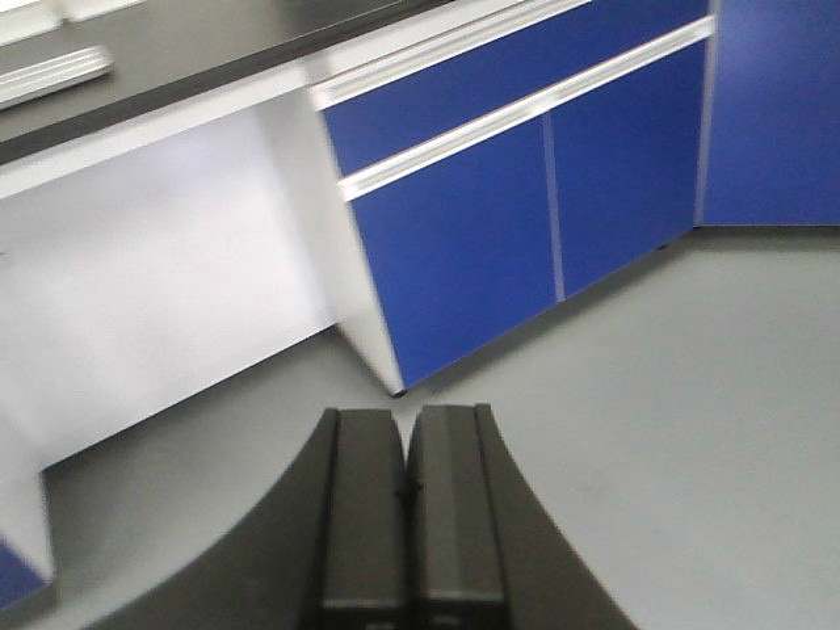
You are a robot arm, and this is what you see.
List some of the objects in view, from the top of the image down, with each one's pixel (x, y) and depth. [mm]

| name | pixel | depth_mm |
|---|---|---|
| blue cabinet | [369, 127] | 934 |
| blue cabinet | [775, 146] | 1295 |
| blue cabinet | [626, 150] | 1231 |
| blue cabinet | [458, 248] | 1129 |

